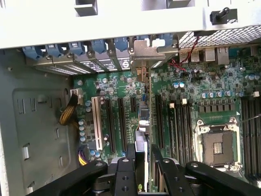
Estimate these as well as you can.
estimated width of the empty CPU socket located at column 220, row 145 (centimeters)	5
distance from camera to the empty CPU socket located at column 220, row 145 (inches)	11
